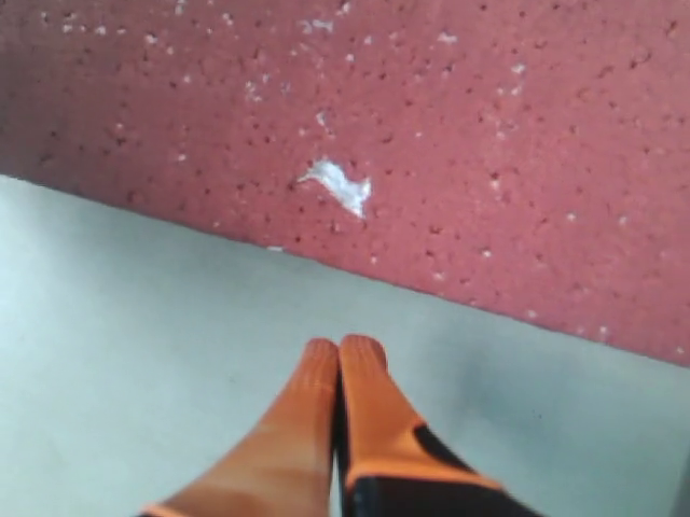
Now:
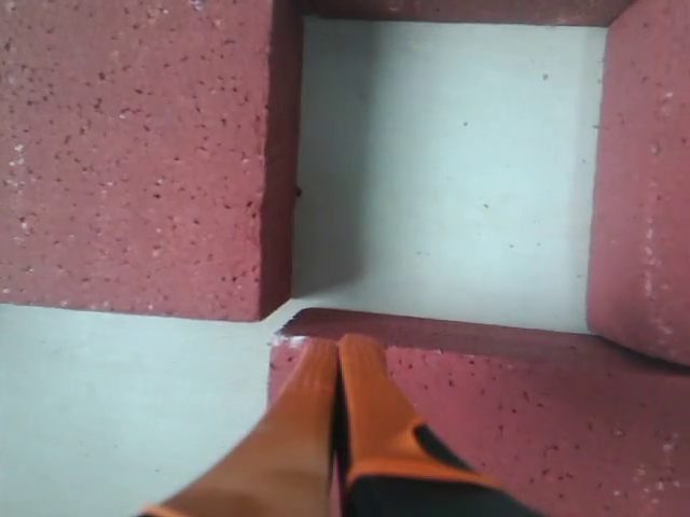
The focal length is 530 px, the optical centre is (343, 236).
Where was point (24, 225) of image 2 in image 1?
[494, 185]
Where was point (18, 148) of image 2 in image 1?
[518, 69]
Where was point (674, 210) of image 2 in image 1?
out of view
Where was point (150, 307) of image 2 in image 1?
[681, 351]
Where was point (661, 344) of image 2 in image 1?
out of view
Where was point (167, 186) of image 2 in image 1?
out of view
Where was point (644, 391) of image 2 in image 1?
out of view
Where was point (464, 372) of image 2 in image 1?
out of view
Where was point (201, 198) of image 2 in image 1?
out of view
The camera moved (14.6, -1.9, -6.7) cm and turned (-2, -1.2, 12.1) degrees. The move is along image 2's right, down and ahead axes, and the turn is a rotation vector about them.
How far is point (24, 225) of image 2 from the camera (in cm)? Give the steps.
Same point in image 1: (494, 185)
Lens distortion: small
With the camera's turn undone = (494, 185) rotated by (2, 1.2, -12.1) degrees = (491, 134)
Shift in x = 491 - 24 = 467 px
Pixels from centre = 491 - 343 = 148 px
Depth = (focal length · move right - pixels from centre · move ahead) / shift = (530 · 14.6 - 148 · (-6.7)) / 467 = (7738 - (-991.6)) / 467 = 8729.6 / 467 = 18.7 cm
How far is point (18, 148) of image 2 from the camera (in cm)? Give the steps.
Same point in image 1: (518, 69)
Lens distortion: small
With the camera's turn undone = (518, 69) rotated by (2, 1.2, -12.1) degrees = (491, 12)
Shift in x = 491 - 18 = 473 px
Pixels from centre = 491 - 343 = 148 px
Depth = (focal length · move right - pixels from centre · move ahead) / shift = (530 · 14.6 - 148 · (-6.7)) / 473 = (7738 - (-991.6)) / 473 = 8729.6 / 473 = 18.5 cm
